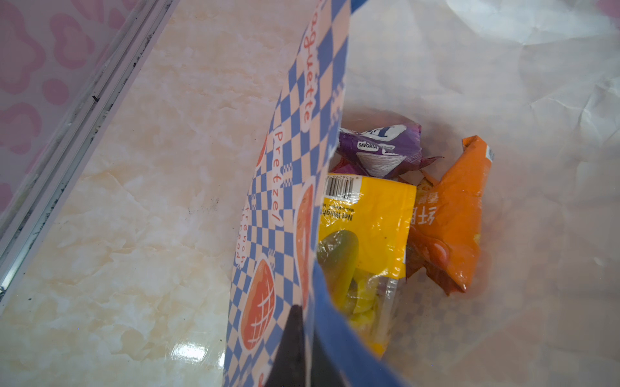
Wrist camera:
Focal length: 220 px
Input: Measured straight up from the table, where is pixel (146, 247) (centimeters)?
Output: It's 0.0 cm up.
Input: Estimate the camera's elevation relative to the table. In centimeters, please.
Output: It's 32.5 cm up.
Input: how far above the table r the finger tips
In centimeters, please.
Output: The drop is 22.4 cm.
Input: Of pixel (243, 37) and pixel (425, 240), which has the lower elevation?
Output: Pixel (243, 37) is lower.
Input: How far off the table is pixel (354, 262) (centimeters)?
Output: Its height is 16.6 cm.
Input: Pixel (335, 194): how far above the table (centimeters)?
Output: Its height is 16.5 cm.
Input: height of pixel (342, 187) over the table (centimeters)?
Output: It's 16.8 cm up.
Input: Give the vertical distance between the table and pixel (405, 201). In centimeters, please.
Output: Its height is 18.5 cm.
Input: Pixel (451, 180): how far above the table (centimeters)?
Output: It's 17.3 cm up.
